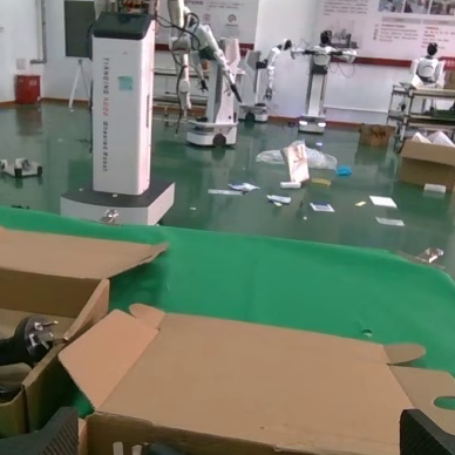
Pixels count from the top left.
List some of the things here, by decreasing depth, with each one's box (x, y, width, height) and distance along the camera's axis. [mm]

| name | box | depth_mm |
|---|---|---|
| red box | [15, 75, 26, 29] | 6802 |
| white humanoid robot | [242, 40, 50, 83] | 6772 |
| white humanoid robot | [291, 30, 67, 103] | 6355 |
| open brown cardboard box | [359, 123, 37, 25] | 6180 |
| white humanoid robot | [410, 42, 34, 46] | 5952 |
| white humanoid robot | [186, 20, 56, 128] | 5416 |
| clear plastic bag | [256, 148, 82, 22] | 4875 |

